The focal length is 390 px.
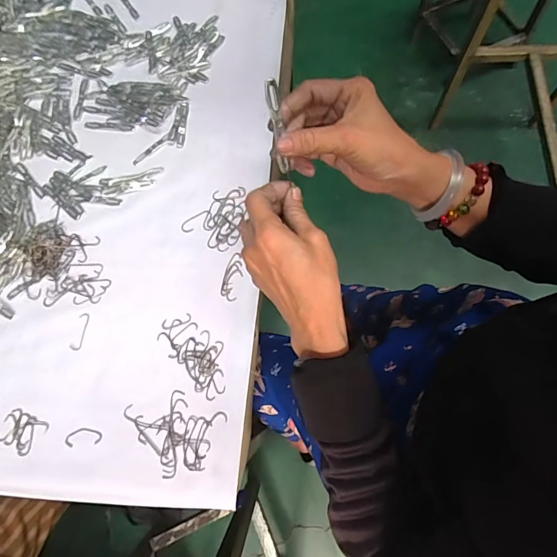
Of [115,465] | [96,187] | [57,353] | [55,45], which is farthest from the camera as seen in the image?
[55,45]

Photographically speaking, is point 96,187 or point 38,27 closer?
point 96,187

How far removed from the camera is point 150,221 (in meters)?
0.502

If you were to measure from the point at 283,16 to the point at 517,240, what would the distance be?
498 mm

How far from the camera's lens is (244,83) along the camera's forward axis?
0.565 m

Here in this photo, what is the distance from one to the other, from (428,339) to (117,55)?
60.0cm

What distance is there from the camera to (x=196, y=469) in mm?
410

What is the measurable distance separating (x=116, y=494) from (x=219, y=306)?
0.223m

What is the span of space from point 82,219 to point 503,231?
481mm

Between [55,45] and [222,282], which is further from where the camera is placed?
[55,45]

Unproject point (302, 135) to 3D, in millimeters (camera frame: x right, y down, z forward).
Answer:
(19, -108, 296)

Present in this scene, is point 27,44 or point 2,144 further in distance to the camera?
point 27,44

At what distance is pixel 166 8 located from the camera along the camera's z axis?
0.604 meters

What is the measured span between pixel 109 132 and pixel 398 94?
1.308 metres

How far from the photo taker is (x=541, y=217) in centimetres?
34.0

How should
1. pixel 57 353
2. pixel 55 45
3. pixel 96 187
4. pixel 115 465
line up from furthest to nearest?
1. pixel 55 45
2. pixel 96 187
3. pixel 57 353
4. pixel 115 465

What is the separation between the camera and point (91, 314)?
1.541 feet

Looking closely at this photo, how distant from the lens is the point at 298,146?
0.979 feet

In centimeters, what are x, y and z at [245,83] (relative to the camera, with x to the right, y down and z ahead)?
(-4.7, -27.9, 56.5)

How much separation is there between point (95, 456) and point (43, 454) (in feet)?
0.187

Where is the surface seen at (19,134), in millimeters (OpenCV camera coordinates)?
(-345, -192, 538)

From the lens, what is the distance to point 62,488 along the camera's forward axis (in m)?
0.419

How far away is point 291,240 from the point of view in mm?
291
